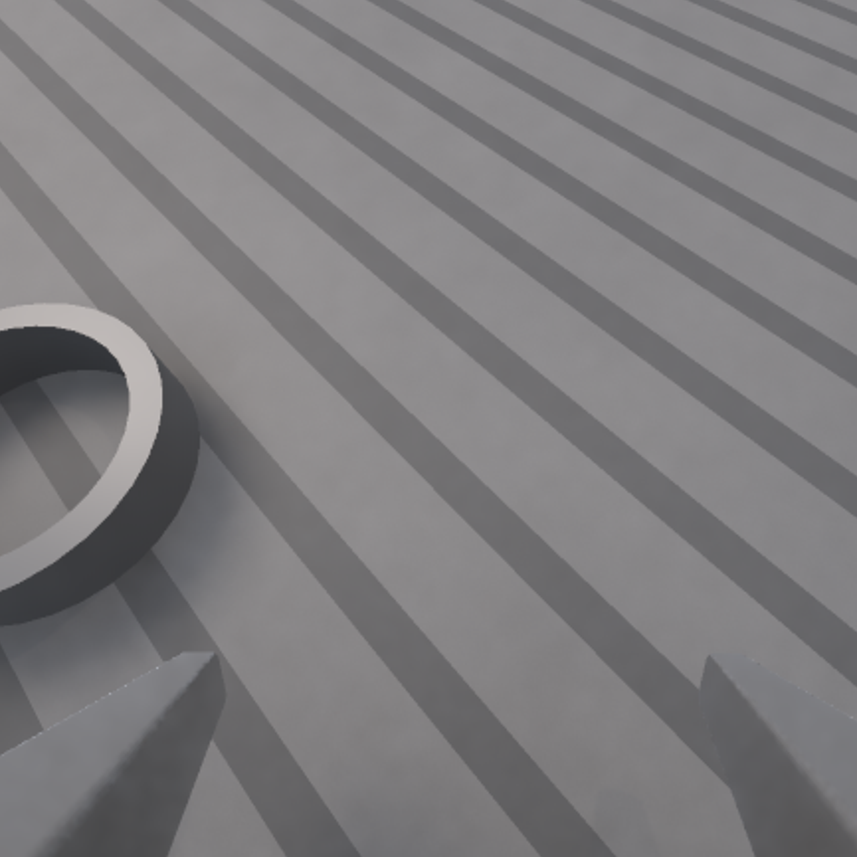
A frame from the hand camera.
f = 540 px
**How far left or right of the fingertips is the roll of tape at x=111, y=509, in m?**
Left 0.090m.

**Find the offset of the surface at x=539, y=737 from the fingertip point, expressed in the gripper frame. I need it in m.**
Right 0.019m, down 0.036m, forward 0.014m.

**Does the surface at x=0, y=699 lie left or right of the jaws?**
Left.

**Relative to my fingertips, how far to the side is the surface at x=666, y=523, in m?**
Right 0.060m.

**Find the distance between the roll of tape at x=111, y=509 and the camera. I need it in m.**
0.138m.

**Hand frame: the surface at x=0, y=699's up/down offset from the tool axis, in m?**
Down 0.031m.

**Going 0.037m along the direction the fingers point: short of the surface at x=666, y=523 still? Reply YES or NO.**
YES.

